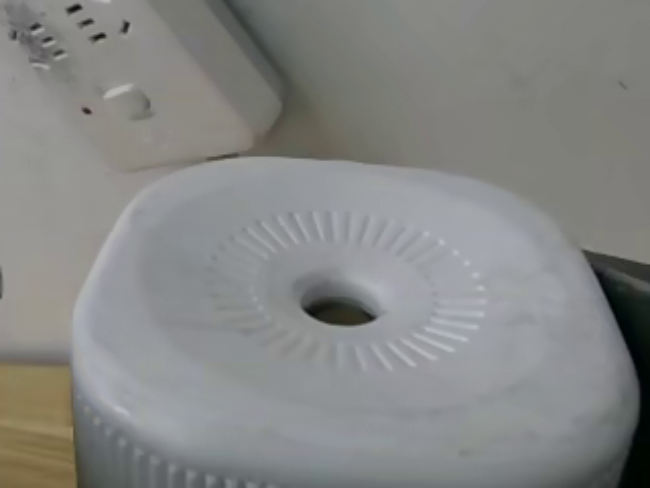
Measure the point at (92,306) to the point at (370,100), straight line. (Unit: millimetres) -> 208
Checking: how far is the point at (569,263) from the point at (181,123) in millimetres? -> 196
Work out how far the point at (569,263) is from the camera's viewpoint. (Unit: millimetres) -> 93
Find the depth of the point at (137,27). (Unit: millimetres) -> 238
how far is it the point at (370,271) to the point at (362,306)
(Unit: millimetres) -> 4
Quick one: the point at (370,271) or the point at (181,123), which is farther out from the camera? -> point at (181,123)
